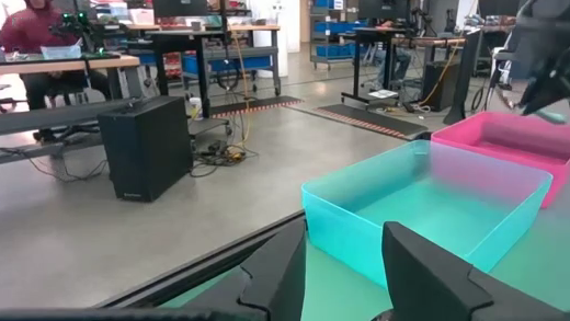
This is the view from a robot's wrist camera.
camera depth of the surface at (394,96):
4.5 m
camera depth of the surface at (138,260):
1.8 m
the surface at (528,259) vs the surface at (86,81) farther:
the surface at (86,81)
the surface at (528,259) → the surface at (86,81) length:
2.8 m
estimated depth of the surface at (329,221):
0.4 m
true distance the surface at (500,285) to the surface at (138,260):
2.0 m
the surface at (41,228) camera distance:
2.1 m
